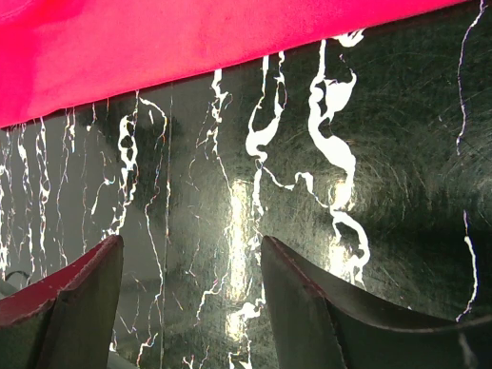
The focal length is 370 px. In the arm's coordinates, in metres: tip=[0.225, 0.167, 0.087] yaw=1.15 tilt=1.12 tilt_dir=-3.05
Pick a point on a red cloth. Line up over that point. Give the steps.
Red cloth: pixel (75, 34)
Going straight down, the gripper lands at: (288, 234)
Offset right in the image ≈ -0.210 m
Offset up in the image ≈ 0.176 m
Image right, in the arm's axes = (cos(yaw), sin(yaw)) = (cos(1.15), sin(1.15)) = (0.408, 0.913)
Image up, in the arm's axes = (-sin(yaw), cos(yaw)) = (-0.913, 0.408)
Move = offset right × image right + offset up × image up = -0.210 × (0.408, 0.913) + 0.176 × (-0.913, 0.408) = (-0.246, -0.120) m
Target = tip + move = (0.225, 0.167) + (-0.246, -0.120) = (-0.021, 0.047) m
Distance to move = √((-0.246)² + (-0.120)²) = 0.274 m
Lined up to begin with (within 0.02 m)? 0.274 ≥ 0.02, so no
